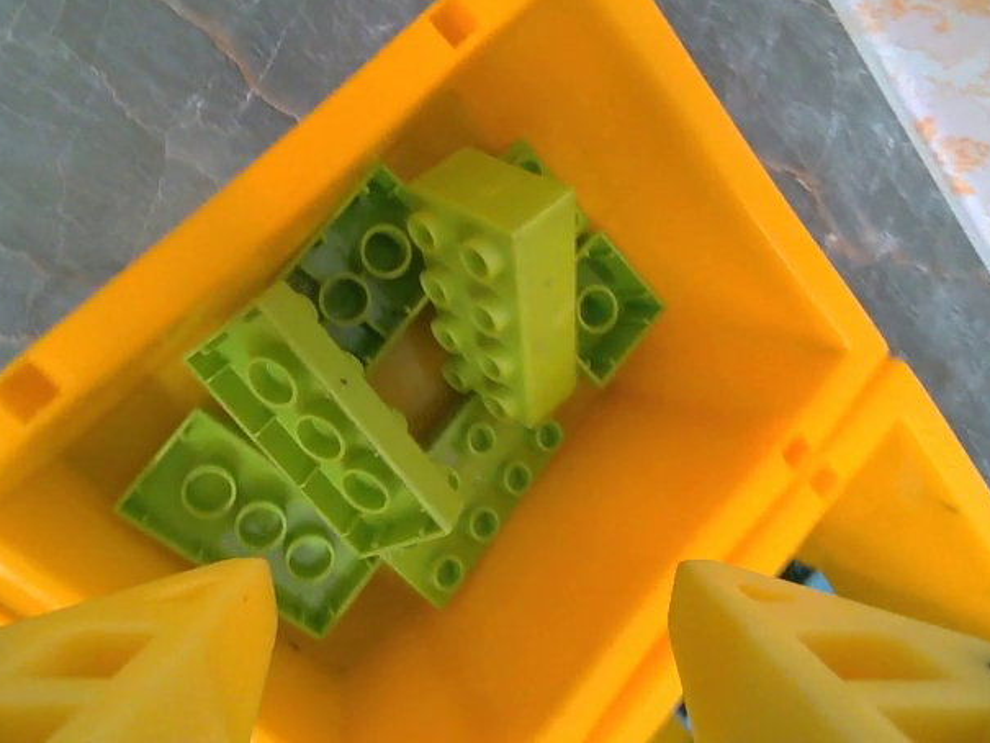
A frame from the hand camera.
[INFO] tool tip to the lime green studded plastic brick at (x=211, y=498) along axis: 6.1 cm
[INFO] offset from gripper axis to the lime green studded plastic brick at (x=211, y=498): left: 6.6 cm, then down: 3.3 cm
